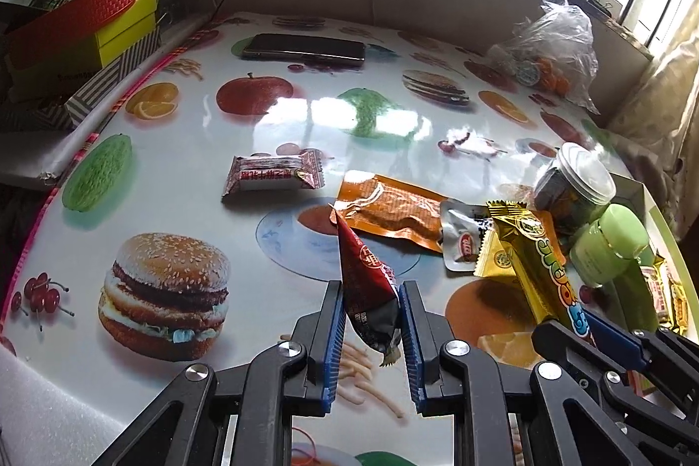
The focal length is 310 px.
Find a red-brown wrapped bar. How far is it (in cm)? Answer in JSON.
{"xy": [274, 178], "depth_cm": 20.4}
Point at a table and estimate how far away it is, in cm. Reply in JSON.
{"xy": [282, 118], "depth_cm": 26.7}
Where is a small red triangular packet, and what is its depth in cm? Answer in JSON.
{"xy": [366, 282], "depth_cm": 10.9}
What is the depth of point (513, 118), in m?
0.367
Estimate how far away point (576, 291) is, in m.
0.210
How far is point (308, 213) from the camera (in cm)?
20.8
